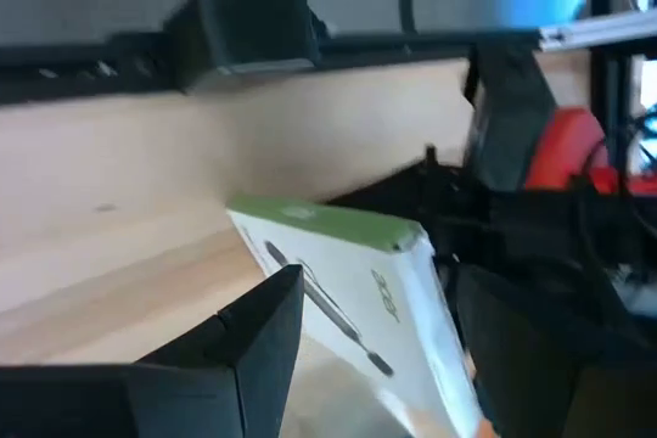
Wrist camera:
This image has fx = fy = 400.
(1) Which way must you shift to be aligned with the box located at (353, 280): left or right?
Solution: left
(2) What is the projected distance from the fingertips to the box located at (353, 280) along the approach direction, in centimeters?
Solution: 2
